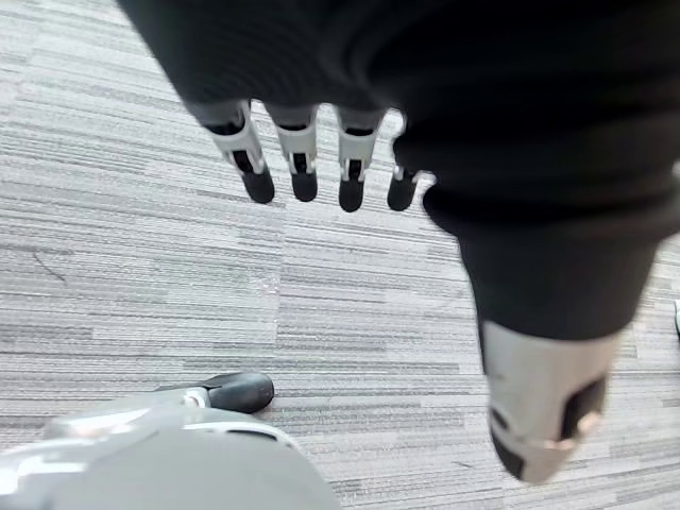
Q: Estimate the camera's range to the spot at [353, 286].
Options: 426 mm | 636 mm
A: 636 mm
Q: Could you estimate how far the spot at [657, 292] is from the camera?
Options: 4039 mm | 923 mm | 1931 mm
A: 923 mm
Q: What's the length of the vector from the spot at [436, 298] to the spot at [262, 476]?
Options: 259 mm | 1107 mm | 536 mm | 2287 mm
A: 536 mm
